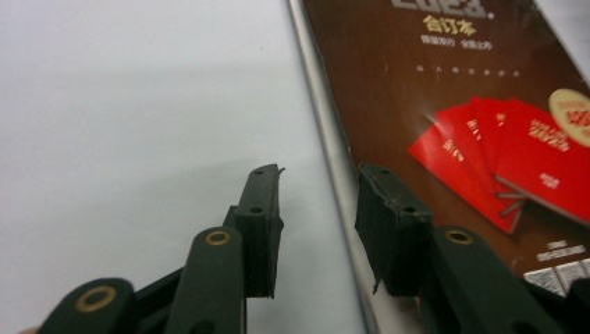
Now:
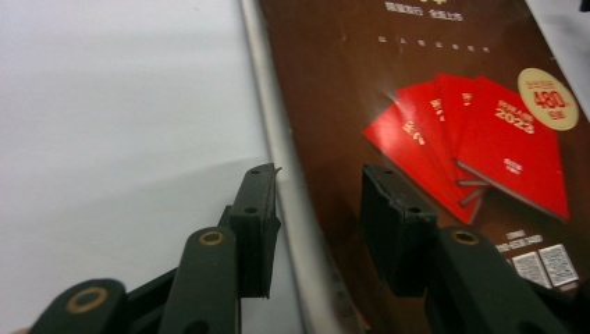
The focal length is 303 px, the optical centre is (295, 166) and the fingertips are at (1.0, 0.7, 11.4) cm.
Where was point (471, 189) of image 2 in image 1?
[510, 202]
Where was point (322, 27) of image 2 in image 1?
[369, 59]
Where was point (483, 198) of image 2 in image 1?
[522, 210]
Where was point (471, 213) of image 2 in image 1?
[511, 224]
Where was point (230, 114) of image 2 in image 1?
[292, 135]
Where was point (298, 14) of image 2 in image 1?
[348, 49]
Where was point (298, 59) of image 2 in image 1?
[350, 87]
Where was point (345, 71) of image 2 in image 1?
[390, 97]
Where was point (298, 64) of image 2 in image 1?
[350, 92]
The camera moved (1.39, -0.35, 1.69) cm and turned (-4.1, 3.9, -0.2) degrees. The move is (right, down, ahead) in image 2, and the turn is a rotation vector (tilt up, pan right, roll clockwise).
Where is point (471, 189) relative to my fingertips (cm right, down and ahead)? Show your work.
In image 1: (510, 202)
Lens distortion: small
With the camera's turn undone = (510, 202) rotated by (4.1, -3.9, 0.2) degrees = (479, 180)
Shift in y = 180 − 189 = -9 px, too small to triangulate
Depth by eye ≈ 13.3 cm
Right of the camera = (x − centre x) × depth / focal length = (471 − 295) × 13.3 / 303 = 7.7 cm
Down from the camera = (y − centre y) × depth / focal length = (189 − 166) × 13.3 / 303 = 1.0 cm
Offset = (right, down, depth) − fingertips = (7.7, 1.0, 13.3) − (1.0, 0.7, 11.4) = (6.7, 0.3, 1.9) cm
If I closed now, would that point be between the fingertips? no
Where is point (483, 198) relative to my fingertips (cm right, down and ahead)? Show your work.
In image 1: (522, 210)
Lens distortion: small
With the camera's turn undone = (522, 210) rotated by (4.1, -3.9, 0.2) degrees = (490, 187)
Shift in y = 187 − 198 = -11 px
Pixels from centre = 187 − 166 = 21 px
Depth = (focal length × move down − pixels from centre × move ahead) / shift = (303 × (-0.35) − 21 × 1.69) / (-11) = (-106.05 − 35.49) / (-11) = -141.54 / (-11) = 12.9 cm
Right of the camera = (x − centre x) × depth / focal length = (483 − 295) × 12.9 / 303 = 8.0 cm
Down from the camera = (y − centre y) × depth / focal length = (198 − 166) × 12.9 / 303 = 1.4 cm
Offset = (right, down, depth) − fingertips = (8.0, 1.4, 12.9) − (1.0, 0.7, 11.4) = (7.0, 0.7, 1.5) cm
If I closed now, would that point be between the fingertips? no
